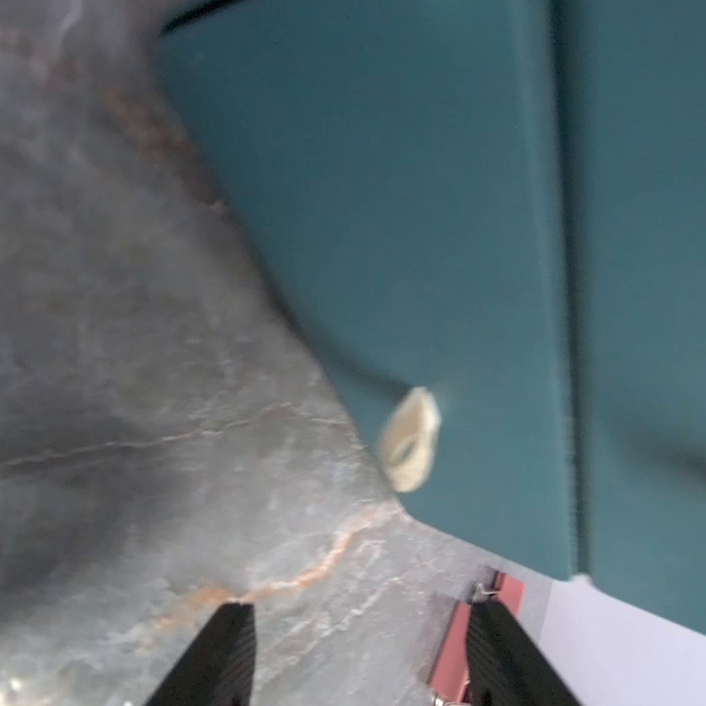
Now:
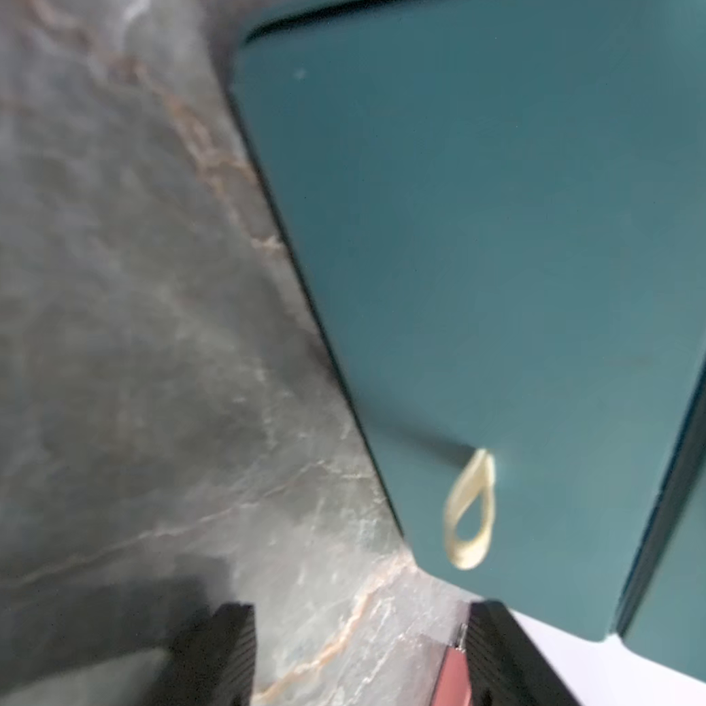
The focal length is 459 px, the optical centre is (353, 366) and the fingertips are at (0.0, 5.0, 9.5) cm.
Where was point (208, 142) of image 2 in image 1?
[148, 122]
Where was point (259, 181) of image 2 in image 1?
[199, 152]
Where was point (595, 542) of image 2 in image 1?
[533, 476]
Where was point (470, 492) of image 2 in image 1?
[410, 425]
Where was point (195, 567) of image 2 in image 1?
[160, 477]
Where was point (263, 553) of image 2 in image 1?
[229, 476]
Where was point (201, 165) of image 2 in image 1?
[142, 142]
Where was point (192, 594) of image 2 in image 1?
[159, 499]
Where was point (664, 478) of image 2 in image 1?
[562, 405]
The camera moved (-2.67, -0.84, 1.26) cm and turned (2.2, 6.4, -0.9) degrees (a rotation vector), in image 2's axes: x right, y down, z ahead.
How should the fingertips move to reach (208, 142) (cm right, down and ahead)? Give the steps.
Match in image 1: (148, 122)
Lens distortion: small
Without the rotation = (148, 122) rotated by (-2.2, -6.4, 0.9) degrees = (92, 127)
Disparity in x = 92 - 208 = -116 px
Pixels from centre = 92 - 353 = -261 px
Depth = (focal length × move right - pixels from centre × move ahead) / disparity = (459 × (-2.67) - (-261) × 1.26) / (-116) = (-1225.53 - (-328.86)) / (-116) = -896.67 / (-116) = 7.7 cm
Right of the camera ≈ -2.5 cm
Down from the camera ≈ -3.6 cm
Offset = (right, down, depth) - fingertips = (-2.5, -3.6, 7.7) - (0.0, 5.0, 9.5) = (-2.5, -8.6, -1.8) cm
Would closing now pinch that exact spot? no
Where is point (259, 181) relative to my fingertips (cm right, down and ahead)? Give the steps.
Match in image 1: (199, 152)
Lens distortion: small
Without the rotation = (199, 152) rotated by (-2.2, -6.4, 0.9) degrees = (146, 161)
Disparity in x = 146 - 259 = -113 px
Pixels from centre = 146 - 353 = -207 px
Depth = (focal length × move right - pixels from centre × move ahead) / disparity = (459 × (-2.67) - (-207) × 1.26) / (-113) = (-1225.53 - (-260.82)) / (-113) = -964.71 / (-113) = 8.5 cm
Right of the camera ≈ -1.8 cm
Down from the camera ≈ -3.2 cm
Offset = (right, down, depth) - fingertips = (-1.8, -3.2, 8.5) - (0.0, 5.0, 9.5) = (-1.8, -8.2, -1.0) cm
Would closing now pinch that exact spot? no
